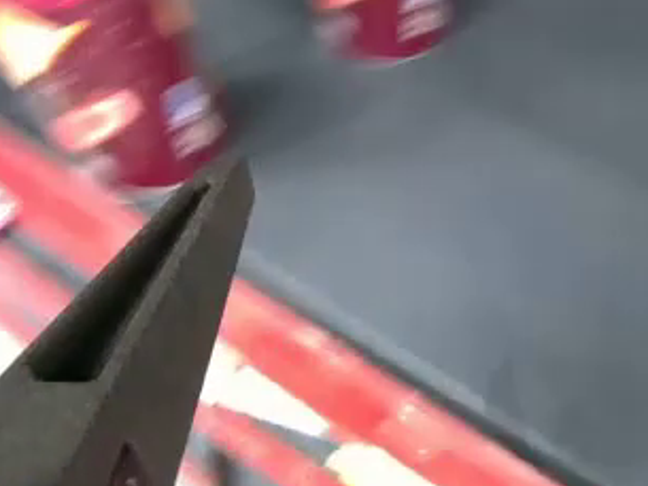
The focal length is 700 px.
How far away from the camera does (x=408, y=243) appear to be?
0.296 meters

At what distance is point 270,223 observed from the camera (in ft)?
1.018

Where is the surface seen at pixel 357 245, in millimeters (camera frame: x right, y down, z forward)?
(15, 1, 299)

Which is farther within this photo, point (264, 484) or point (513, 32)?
point (513, 32)

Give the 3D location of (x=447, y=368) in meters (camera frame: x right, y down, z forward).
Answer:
(0.047, 0.048, 0.263)

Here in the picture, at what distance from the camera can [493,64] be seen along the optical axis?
1.160 feet

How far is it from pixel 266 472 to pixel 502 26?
254 millimetres

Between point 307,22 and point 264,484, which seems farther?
point 307,22

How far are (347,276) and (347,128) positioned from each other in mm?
83

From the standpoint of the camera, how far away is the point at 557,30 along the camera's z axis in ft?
1.197

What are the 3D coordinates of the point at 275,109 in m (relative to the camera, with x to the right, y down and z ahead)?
(-0.023, -0.065, 0.350)

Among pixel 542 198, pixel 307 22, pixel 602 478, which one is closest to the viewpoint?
pixel 602 478

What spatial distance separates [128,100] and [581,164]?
19.4 cm

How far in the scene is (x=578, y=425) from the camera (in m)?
0.244

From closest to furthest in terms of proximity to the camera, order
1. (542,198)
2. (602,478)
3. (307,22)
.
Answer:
(602,478) → (542,198) → (307,22)

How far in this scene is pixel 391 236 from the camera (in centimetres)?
29.9

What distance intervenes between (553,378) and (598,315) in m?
0.034

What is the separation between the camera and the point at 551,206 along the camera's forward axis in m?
0.299

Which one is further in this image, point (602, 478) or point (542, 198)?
point (542, 198)

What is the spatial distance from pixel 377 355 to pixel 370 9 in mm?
171

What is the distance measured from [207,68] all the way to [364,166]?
0.108 m

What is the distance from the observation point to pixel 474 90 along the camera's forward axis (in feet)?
1.127

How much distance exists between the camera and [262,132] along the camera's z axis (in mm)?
341
